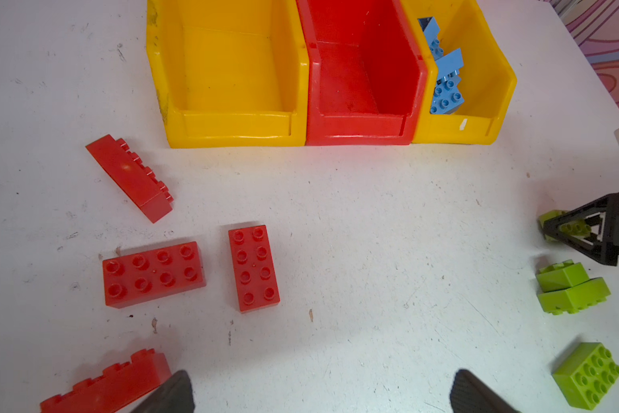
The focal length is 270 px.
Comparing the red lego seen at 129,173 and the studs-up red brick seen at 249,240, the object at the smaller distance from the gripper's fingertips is the studs-up red brick.
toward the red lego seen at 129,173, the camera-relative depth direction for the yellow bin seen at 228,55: closer
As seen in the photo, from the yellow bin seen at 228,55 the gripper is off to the right.
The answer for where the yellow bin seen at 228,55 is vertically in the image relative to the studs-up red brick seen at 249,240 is up.
